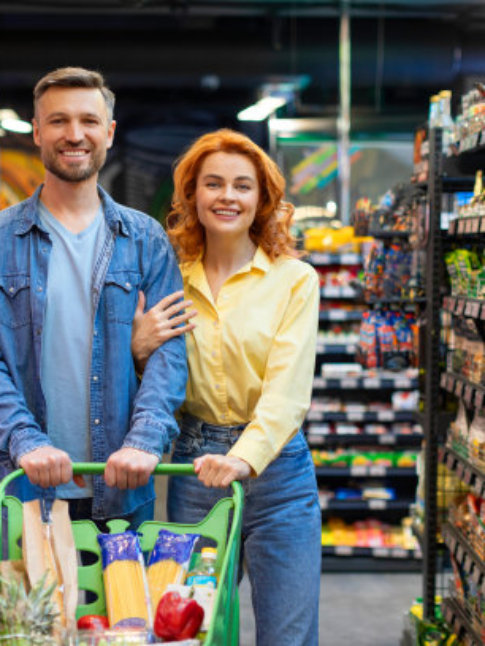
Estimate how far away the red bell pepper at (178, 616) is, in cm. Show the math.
Opposite edges: (154, 616), (203, 616)
Actual size: about 9.6 cm
Apparent size = 203 - 154 = 49 px
Focal length: about 1020 px
Depth = focal length * actual size / apparent size = 1020 * 9.6 / 49 = 199.8 cm
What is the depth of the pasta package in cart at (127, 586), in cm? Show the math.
Opposite edges: (119, 533), (130, 629)
Actual size: about 20.4 cm
Apparent size = sqrt((130 - 119)^2 + (629 - 533)^2) = 97 px
Depth = focal length * actual size / apparent size = 1020 * 20.4 / 97 = 214.5 cm
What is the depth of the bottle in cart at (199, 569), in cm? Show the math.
Opposite edges: (204, 547), (204, 585)
Actual size: about 8.2 cm
Apparent size = 585 - 547 = 38 px
Depth = focal length * actual size / apparent size = 1020 * 8.2 / 38 = 220.1 cm
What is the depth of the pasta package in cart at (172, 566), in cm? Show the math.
Opposite edges: (177, 533), (151, 615)
Actual size: about 18.7 cm
Apparent size = sqrt((177 - 151)^2 + (615 - 533)^2) = 86 px
Depth = focal length * actual size / apparent size = 1020 * 18.7 / 86 = 221.8 cm
